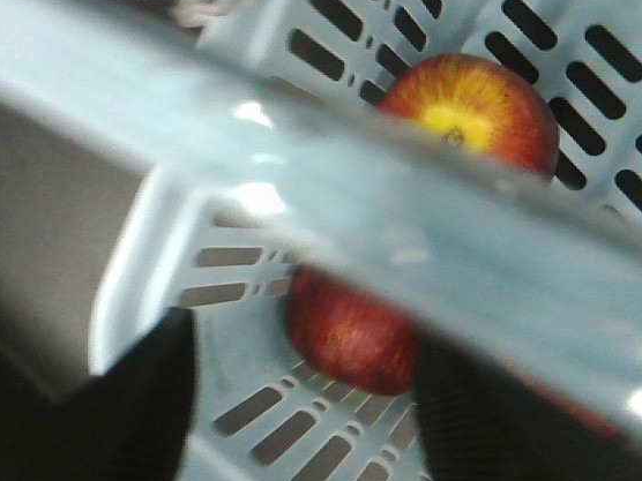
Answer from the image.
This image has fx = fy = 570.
(1) Depth estimate for the blurred basket handle at (403, 228), please.
Solution: 6.1 centimetres
(2) Find the depth of the point at (450, 450).
Solution: 10.1 centimetres
(3) Less than 4 centimetres from the camera: is that where the point at (262, 99) is?
Solution: no
(4) Tell me the distance between the camera and the point at (327, 150).
Solution: 6.9 centimetres
(5) Which one's nearer, the point at (97, 264) or the point at (146, 82)?
Solution: the point at (146, 82)
(6) distance camera the point at (325, 94)
Solution: 21.0 centimetres
